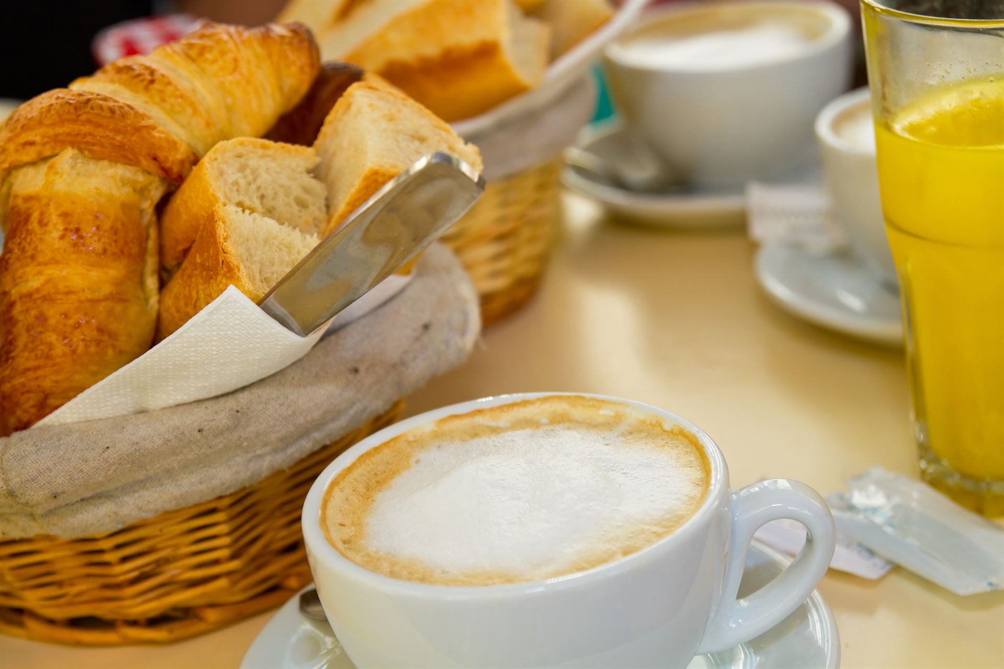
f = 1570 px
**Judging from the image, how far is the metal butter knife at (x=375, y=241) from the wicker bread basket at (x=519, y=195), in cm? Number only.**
19.3

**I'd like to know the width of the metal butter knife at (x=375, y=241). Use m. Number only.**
0.018

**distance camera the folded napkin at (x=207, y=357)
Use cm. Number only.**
40.7

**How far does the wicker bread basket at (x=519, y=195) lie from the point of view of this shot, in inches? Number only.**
22.5

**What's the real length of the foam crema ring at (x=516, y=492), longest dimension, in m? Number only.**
0.097

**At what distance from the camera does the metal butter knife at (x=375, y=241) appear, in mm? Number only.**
384

